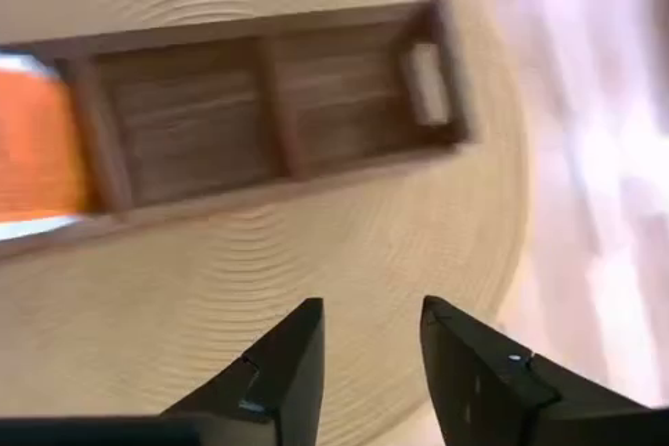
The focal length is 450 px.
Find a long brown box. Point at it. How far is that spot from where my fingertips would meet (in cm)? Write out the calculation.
Where the fingertips would meet: pixel (383, 322), depth: about 10.9 cm
Long brown box: pixel (232, 109), depth: about 23.4 cm
Ahead = object depth - fingertip depth = 23.4 - 10.9 = 12.5 cm
Right of the fingertips: about -6.6 cm
Down from the fingertips: about -8.9 cm
Straight-line distance = sqrt(ahead^2 + right^2 + down^2) = sqrt(12.5^2 + (-6.6)^2 + (-8.9)^2) = 16.7 cm
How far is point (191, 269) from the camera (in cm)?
23.5
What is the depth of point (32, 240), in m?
0.208
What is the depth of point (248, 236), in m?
0.244
